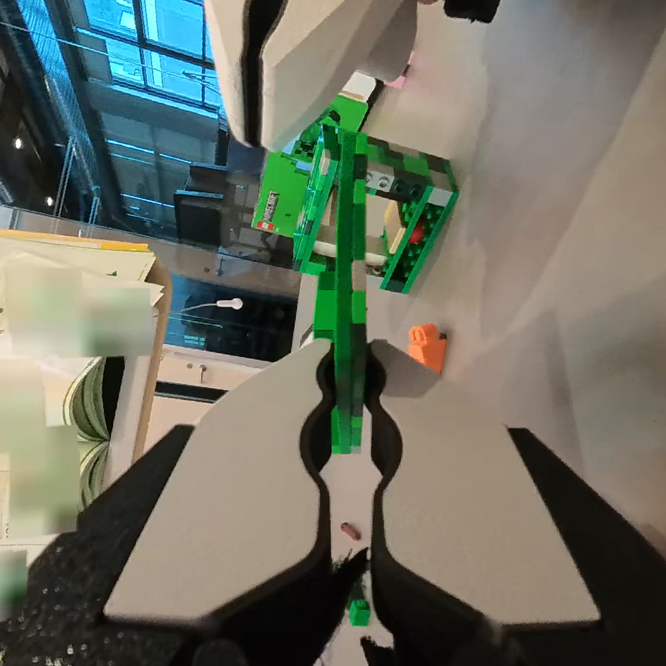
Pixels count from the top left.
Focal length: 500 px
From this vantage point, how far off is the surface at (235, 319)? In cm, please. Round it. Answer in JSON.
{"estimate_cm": 428}

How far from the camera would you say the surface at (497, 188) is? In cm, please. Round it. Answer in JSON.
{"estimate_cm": 20}

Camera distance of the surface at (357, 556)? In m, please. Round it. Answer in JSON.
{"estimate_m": 0.27}

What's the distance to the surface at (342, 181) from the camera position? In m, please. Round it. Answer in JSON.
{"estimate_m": 0.12}

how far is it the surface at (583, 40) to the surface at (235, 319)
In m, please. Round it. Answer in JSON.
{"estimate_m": 4.20}

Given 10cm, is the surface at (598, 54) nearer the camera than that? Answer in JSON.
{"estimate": false}

